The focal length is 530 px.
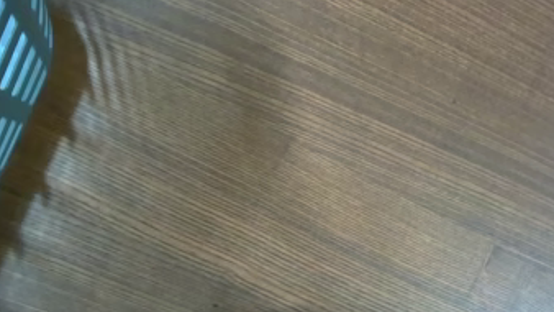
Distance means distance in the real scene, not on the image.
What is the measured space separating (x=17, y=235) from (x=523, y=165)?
0.338 m

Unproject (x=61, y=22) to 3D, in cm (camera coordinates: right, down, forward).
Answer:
(-13.0, -8.0, 32.3)

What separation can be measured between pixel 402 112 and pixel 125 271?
8.18 inches

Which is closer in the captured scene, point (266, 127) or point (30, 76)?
point (30, 76)

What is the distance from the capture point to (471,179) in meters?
0.370

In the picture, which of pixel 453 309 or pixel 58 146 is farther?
pixel 453 309

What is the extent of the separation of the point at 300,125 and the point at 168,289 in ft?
0.442

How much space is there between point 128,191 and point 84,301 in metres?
0.073

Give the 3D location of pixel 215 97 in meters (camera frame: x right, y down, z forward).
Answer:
(-0.039, -0.036, 0.339)

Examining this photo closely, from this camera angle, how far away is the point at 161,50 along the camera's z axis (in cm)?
33.4

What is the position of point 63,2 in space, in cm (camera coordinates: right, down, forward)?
(-12.9, -9.2, 32.4)

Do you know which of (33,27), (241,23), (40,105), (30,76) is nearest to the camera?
(33,27)

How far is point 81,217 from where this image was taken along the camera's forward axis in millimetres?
320

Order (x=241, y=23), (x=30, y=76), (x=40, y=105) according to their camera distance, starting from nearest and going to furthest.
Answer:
(x=30, y=76), (x=40, y=105), (x=241, y=23)

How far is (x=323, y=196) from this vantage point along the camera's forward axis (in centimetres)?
35.0

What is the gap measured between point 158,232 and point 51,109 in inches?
3.87

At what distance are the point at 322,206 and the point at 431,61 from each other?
123mm

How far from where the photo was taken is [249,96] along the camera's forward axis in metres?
0.343

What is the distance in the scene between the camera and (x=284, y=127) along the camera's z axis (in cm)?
34.7

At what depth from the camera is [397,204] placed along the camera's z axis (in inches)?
14.14

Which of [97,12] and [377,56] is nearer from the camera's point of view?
[97,12]

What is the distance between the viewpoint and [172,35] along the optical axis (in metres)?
0.336

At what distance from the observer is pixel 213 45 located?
34.0 centimetres
